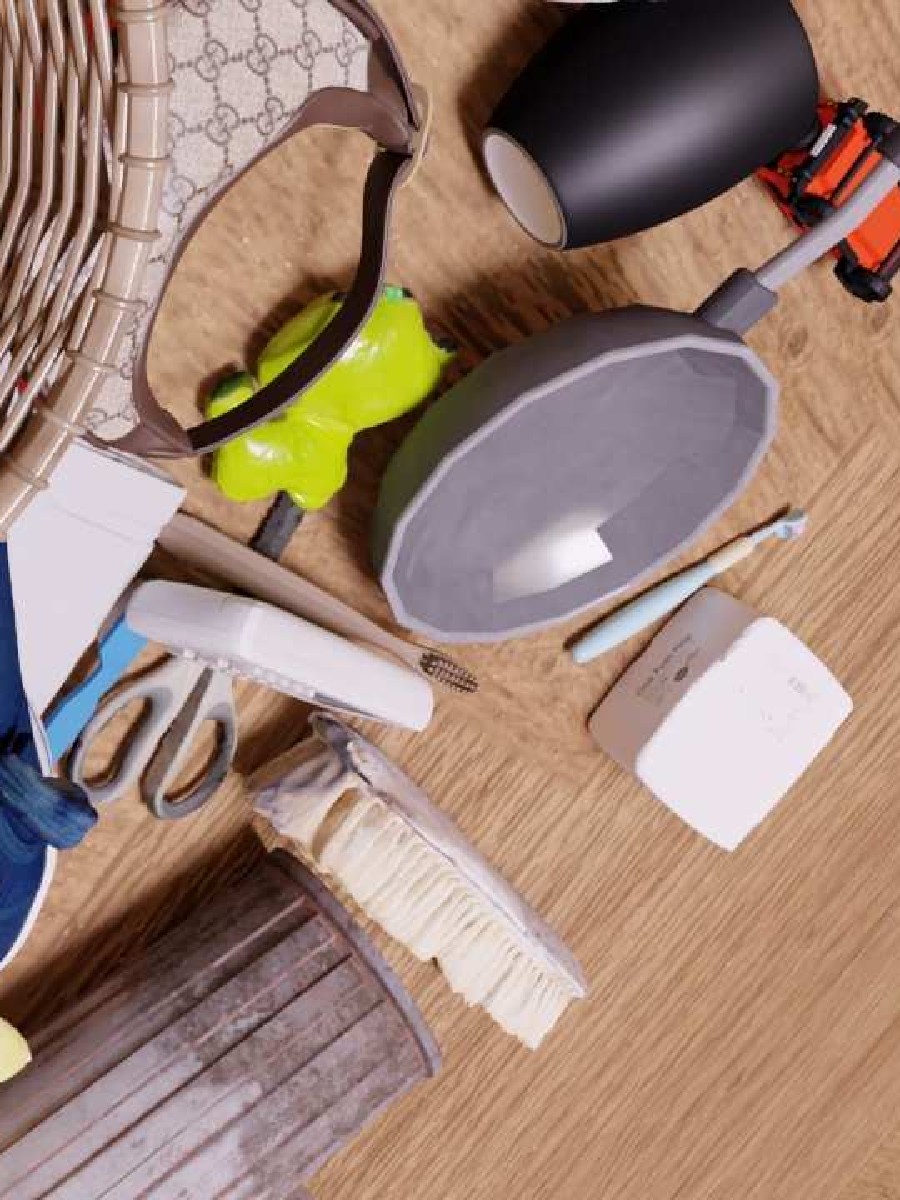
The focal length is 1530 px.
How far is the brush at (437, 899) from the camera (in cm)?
72.2
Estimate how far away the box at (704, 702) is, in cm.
82.1
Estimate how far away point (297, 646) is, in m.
0.579
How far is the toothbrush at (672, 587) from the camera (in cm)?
77.3
